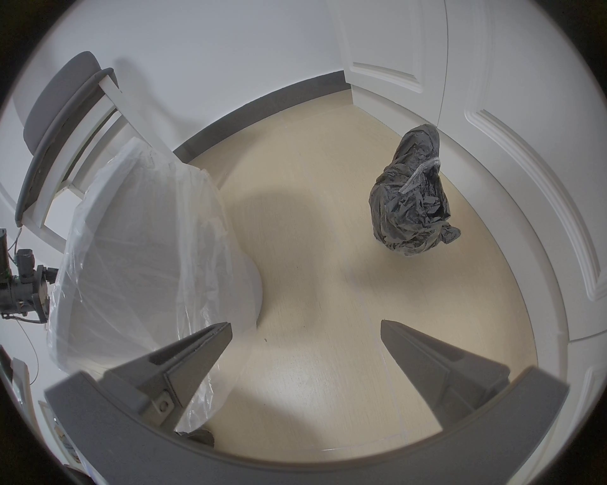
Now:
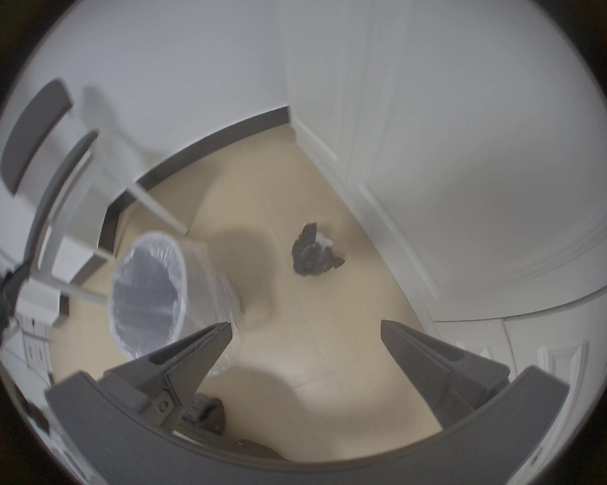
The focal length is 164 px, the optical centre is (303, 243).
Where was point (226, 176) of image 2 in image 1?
[268, 139]
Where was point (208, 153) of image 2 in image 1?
[250, 123]
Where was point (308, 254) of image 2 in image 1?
[417, 187]
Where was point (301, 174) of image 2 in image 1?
[364, 130]
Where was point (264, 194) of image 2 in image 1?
[315, 151]
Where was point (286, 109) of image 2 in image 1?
[338, 74]
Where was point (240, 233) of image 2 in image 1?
[278, 196]
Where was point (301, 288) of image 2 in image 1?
[372, 281]
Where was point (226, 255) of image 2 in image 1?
[254, 224]
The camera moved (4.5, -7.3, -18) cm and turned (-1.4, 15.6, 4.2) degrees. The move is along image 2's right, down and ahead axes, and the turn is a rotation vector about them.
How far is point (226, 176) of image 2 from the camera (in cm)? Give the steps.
Same point in image 1: (268, 139)
Lens distortion: too large to triangulate
Depth by eye ≈ 61.4 cm
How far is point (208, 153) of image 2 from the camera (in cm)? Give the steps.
Same point in image 1: (250, 123)
Lens distortion: too large to triangulate
Depth by eye ≈ 68.8 cm
